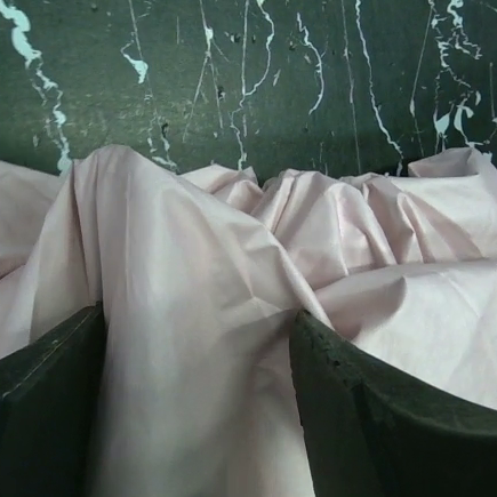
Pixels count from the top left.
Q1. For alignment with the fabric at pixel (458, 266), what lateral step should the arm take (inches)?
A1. About 3.2 in to the right.

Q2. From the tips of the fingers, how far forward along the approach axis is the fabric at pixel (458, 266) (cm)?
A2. 1.3 cm more.

